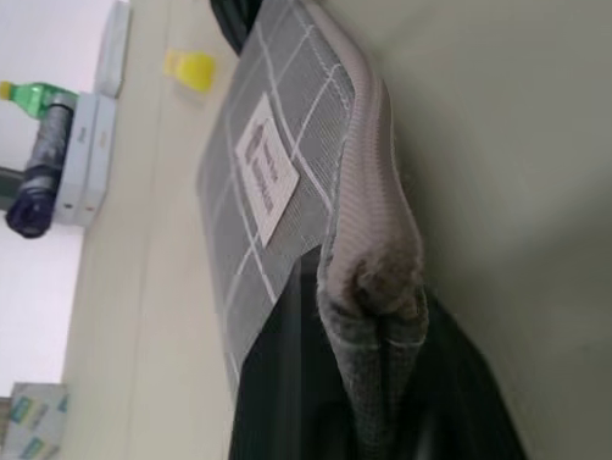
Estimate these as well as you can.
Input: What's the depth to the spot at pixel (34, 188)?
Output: approx. 600 millimeters
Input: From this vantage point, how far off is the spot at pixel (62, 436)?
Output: approx. 541 millimeters
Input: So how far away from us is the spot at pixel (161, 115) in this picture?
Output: approx. 428 millimeters
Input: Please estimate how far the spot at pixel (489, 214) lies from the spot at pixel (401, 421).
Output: approx. 62 millimeters
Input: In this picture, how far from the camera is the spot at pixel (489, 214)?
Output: approx. 109 millimeters
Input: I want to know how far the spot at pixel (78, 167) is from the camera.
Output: approx. 602 millimeters
